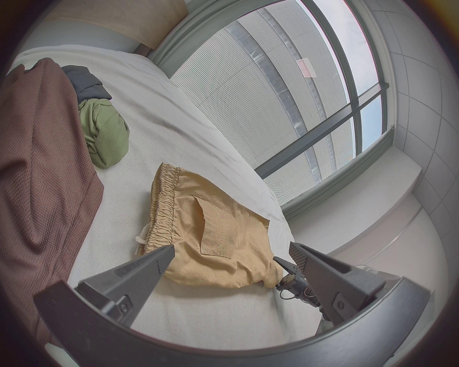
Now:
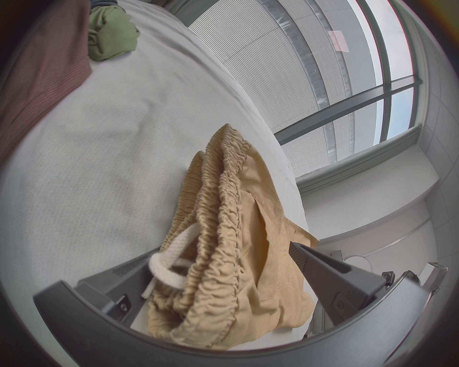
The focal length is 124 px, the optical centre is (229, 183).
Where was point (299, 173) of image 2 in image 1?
[288, 197]
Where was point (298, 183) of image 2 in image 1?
[288, 206]
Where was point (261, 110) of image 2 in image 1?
[245, 145]
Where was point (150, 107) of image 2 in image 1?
hidden
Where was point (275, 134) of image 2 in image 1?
[260, 165]
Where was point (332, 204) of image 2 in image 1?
[324, 220]
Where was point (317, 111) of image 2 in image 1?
[297, 139]
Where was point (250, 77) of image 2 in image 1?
[232, 117]
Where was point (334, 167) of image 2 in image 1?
[319, 186]
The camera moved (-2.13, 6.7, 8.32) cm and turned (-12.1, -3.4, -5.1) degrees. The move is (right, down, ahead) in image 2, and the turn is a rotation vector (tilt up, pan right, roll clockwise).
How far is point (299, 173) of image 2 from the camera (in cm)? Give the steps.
In image 1: (288, 197)
Lens distortion: too large to triangulate
Depth by eye: about 164.0 cm
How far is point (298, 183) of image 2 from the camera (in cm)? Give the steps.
In image 1: (288, 206)
Lens distortion: too large to triangulate
Depth by eye: about 162.0 cm
